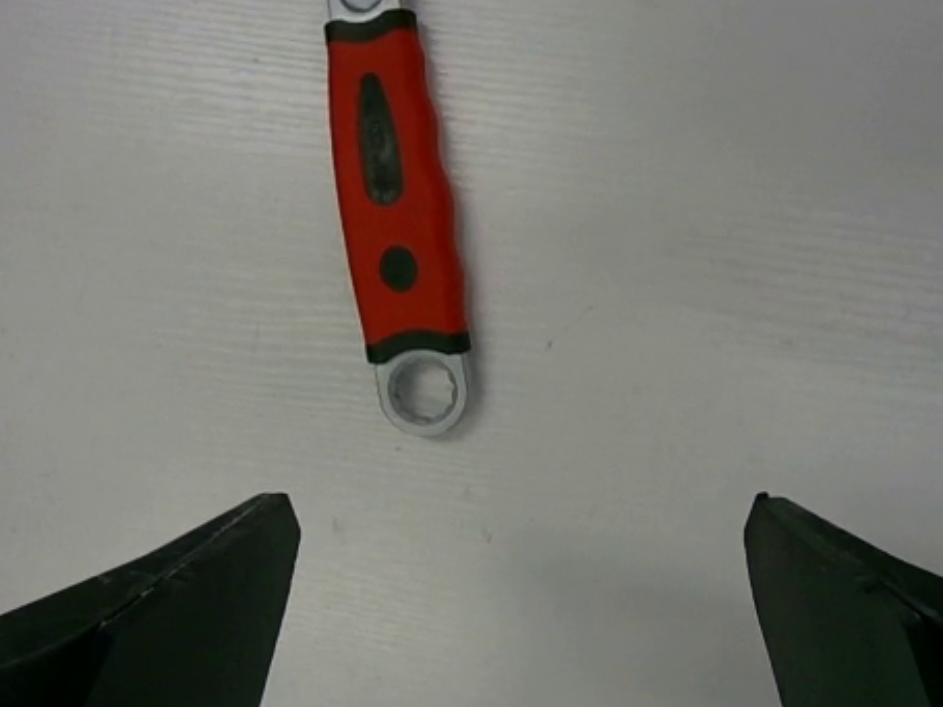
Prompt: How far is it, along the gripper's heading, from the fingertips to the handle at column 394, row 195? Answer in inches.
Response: 5.1

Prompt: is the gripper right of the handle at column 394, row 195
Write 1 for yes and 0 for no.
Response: 1

